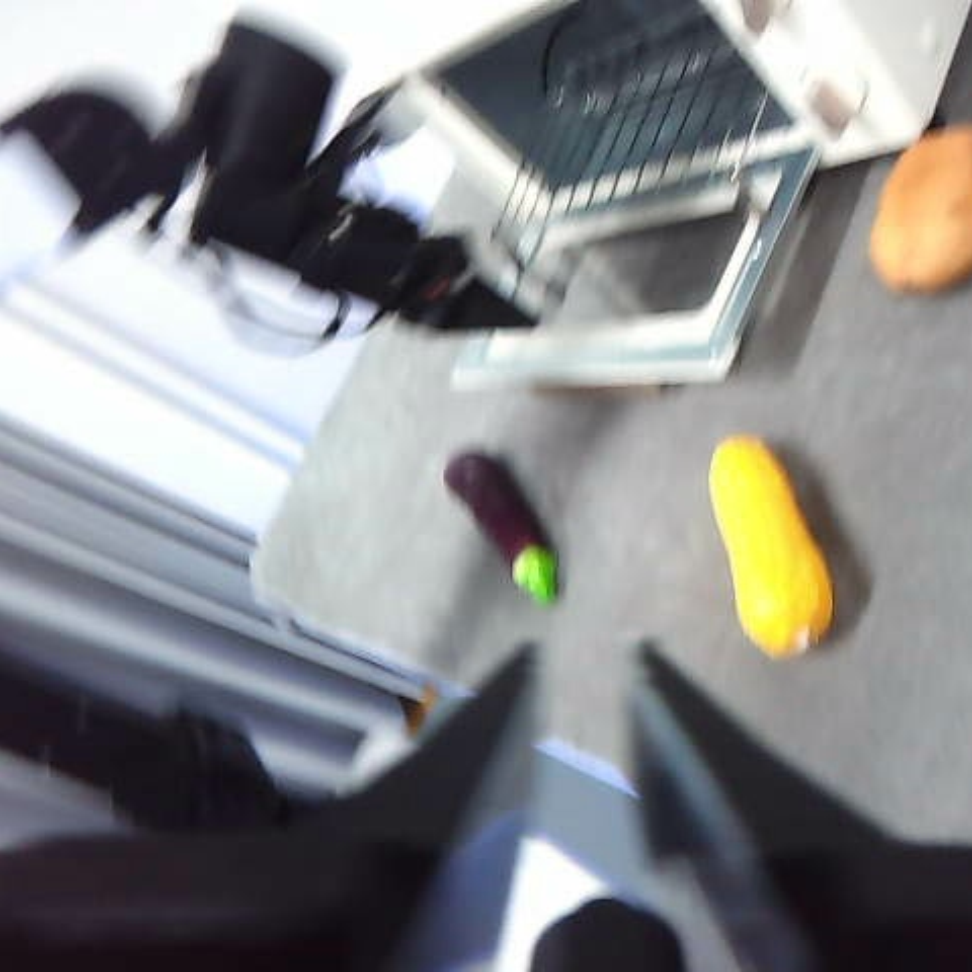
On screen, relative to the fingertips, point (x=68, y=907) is lower.
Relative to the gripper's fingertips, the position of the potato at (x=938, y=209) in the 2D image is higher.
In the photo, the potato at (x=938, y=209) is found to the right of the gripper.
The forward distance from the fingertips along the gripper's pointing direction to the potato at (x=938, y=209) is 36 centimetres.
